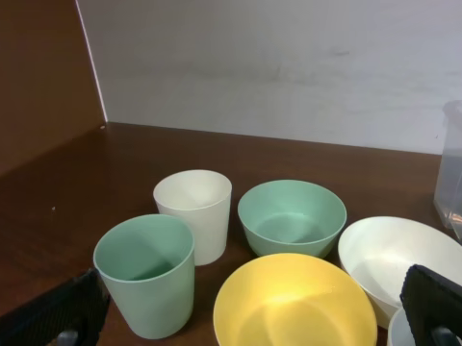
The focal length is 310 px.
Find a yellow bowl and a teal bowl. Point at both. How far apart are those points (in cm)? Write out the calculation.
Yellow bowl: at (292, 303), depth: about 28.7 cm
Teal bowl: at (292, 212), depth: about 40.9 cm
Offset across the image: about 7.0 cm
Depth offset = 40.9 - 28.7 = 12.2 cm
Straight-line distance = sqrt(offset across the image^2 + depth offset^2) = sqrt(7.0^2 + 12.2^2) = 14.1 cm
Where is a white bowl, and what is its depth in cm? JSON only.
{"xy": [386, 243], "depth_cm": 34.1}
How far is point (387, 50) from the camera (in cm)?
52.2
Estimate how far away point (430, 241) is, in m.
0.320
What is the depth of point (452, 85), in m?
0.519
